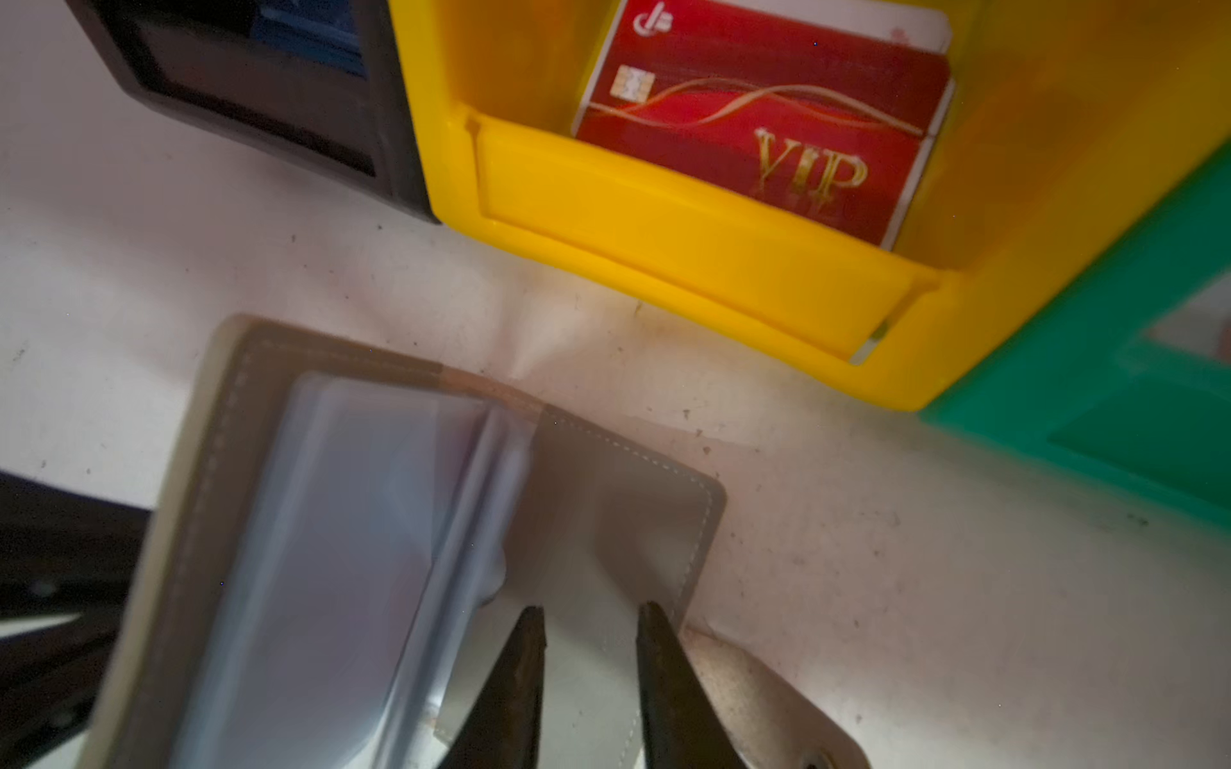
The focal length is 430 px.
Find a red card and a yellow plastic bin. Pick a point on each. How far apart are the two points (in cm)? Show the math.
Red card: at (788, 110), depth ≈ 11.4 cm
Yellow plastic bin: at (1092, 102), depth ≈ 5.6 cm
Difference in the image plane ≈ 3.6 cm
Depth difference = 11.4 - 5.6 = 5.8 cm
Total distance = sqrt(difference in the image plane^2 + depth difference^2) = sqrt(3.6^2 + 5.8^2) = 6.8 cm
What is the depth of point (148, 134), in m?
0.176
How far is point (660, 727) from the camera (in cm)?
6.6
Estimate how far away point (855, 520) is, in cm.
11.6
